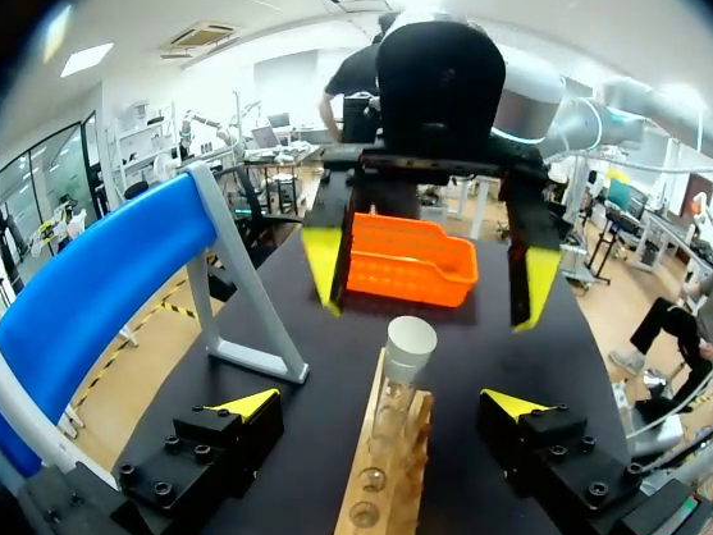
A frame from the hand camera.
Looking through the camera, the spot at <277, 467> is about 22.5 centimeters away.
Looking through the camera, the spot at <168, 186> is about 17.3 centimeters away.
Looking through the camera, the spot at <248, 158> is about 173.6 centimeters away.
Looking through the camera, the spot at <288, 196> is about 276.6 centimeters away.
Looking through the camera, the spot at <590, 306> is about 152.3 centimeters away.
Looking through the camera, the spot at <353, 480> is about 15.5 centimeters away.
